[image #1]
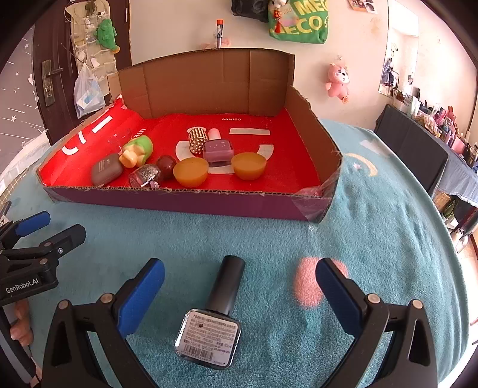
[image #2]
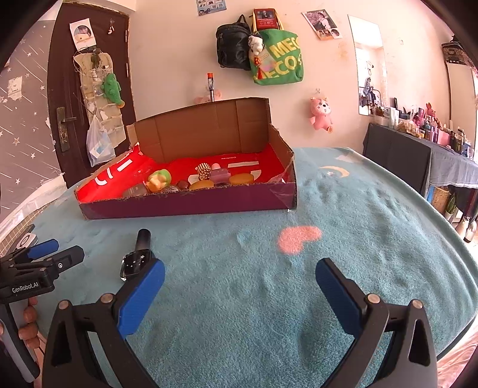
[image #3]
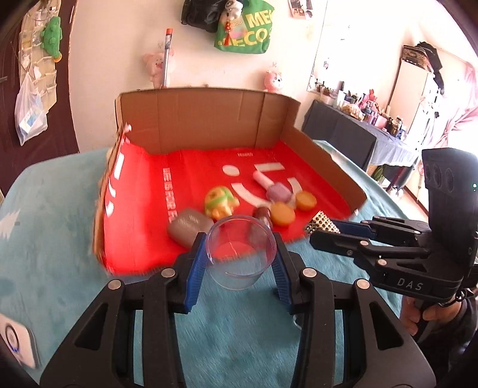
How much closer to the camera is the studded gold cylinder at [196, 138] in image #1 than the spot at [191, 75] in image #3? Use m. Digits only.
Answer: 0.743
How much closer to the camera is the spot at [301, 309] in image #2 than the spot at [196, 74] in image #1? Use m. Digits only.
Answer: 0.158
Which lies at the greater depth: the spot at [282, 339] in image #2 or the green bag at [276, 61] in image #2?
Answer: green bag at [276, 61] in image #2
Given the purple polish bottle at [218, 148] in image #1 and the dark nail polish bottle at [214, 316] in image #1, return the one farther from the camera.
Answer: purple polish bottle
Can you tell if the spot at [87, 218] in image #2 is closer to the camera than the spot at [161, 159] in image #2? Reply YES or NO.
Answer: YES
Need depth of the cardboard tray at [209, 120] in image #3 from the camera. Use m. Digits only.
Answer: 0.343
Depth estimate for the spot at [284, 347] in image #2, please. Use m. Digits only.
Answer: 0.090
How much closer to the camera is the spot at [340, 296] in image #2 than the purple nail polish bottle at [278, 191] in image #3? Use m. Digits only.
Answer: 0.216
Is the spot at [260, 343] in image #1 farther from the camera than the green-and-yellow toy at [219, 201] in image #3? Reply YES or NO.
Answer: NO
